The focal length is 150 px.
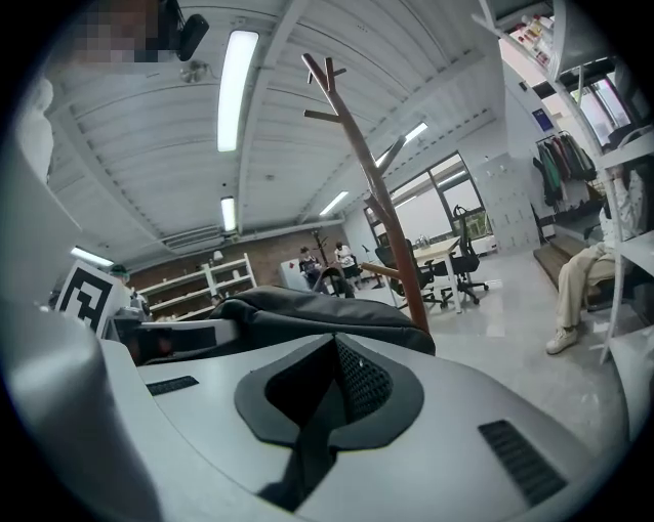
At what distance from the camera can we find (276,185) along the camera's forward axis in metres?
2.92

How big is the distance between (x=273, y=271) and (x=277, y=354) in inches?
178.56

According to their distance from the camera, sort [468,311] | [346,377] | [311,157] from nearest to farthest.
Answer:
1. [346,377]
2. [468,311]
3. [311,157]

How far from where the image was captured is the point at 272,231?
4.38m

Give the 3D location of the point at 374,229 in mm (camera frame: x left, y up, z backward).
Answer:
(-1514, 997, -4731)

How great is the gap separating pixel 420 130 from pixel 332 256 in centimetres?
404.7

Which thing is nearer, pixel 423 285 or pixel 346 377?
pixel 346 377

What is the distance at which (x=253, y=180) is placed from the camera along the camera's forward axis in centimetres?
247.7

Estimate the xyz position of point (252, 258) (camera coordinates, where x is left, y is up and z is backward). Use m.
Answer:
(2.107, 0.071, -4.158)

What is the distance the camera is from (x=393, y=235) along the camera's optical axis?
0.28 m

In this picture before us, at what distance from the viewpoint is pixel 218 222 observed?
10.813ft

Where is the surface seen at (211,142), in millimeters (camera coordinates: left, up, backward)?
(1456, 1474, -1396)

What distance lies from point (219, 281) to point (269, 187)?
2666mm

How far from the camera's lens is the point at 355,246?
17.844 feet

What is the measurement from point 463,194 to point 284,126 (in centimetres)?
383.3

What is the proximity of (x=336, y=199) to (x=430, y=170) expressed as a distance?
8.116ft

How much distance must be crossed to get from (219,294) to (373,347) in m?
4.39

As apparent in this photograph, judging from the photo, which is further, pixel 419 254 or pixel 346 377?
pixel 419 254

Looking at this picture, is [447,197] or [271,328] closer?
[271,328]

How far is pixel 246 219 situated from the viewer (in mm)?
3741

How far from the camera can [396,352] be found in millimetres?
78

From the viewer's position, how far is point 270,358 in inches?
3.02

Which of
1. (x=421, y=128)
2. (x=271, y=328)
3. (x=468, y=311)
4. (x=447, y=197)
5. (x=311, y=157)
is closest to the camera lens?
(x=271, y=328)
